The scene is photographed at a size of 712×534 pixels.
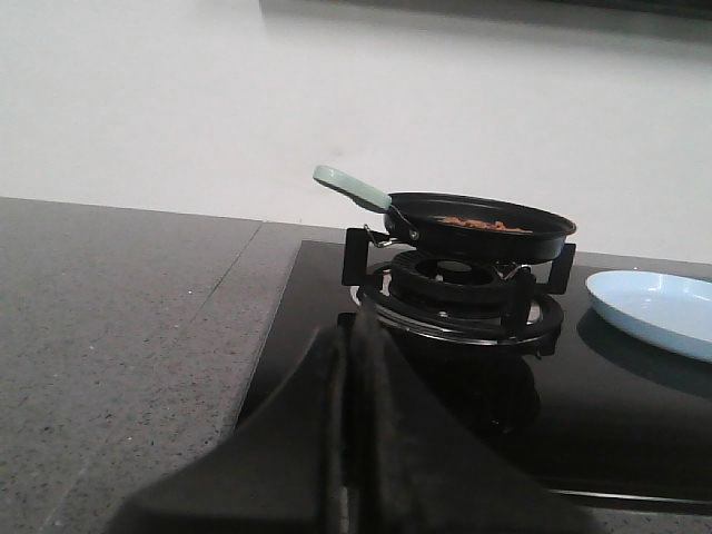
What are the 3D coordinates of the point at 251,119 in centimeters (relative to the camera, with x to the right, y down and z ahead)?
(-13.5, -15.9, 70.5)

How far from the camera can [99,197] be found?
28.78 inches

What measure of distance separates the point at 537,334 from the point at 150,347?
28.3 centimetres

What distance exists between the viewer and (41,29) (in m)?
0.669

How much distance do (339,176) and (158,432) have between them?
0.191m

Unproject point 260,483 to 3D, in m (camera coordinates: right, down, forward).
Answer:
(-0.010, 0.025, 0.058)

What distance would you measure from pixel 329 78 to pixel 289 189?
0.153 meters

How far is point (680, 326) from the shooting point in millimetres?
471

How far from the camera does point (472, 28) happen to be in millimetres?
677

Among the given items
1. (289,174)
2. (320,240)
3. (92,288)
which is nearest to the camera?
(92,288)

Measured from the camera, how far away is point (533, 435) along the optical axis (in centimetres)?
30.1

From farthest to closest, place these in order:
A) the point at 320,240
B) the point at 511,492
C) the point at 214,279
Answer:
the point at 320,240
the point at 214,279
the point at 511,492

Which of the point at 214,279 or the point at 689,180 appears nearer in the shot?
the point at 214,279

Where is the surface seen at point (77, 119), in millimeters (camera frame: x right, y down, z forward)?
(-356, -157, 701)

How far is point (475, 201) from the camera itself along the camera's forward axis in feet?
1.780

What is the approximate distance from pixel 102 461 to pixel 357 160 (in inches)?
20.72

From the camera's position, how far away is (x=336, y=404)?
0.088 meters

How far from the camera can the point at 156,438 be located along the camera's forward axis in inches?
10.74

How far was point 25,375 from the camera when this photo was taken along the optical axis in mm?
320

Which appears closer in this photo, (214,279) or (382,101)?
(214,279)

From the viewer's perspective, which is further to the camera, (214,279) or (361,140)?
(361,140)

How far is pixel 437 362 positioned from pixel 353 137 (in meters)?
0.407

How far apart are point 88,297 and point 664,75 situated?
70.5 cm
